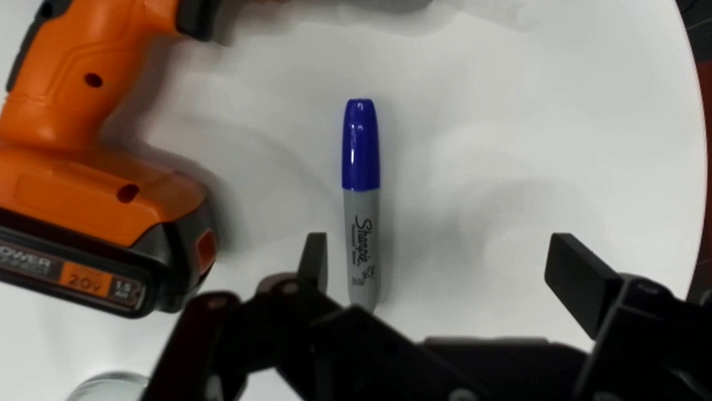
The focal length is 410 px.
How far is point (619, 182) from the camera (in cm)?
24.4
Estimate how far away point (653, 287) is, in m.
0.115
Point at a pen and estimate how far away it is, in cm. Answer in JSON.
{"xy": [361, 195], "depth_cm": 22.3}
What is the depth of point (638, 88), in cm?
22.7
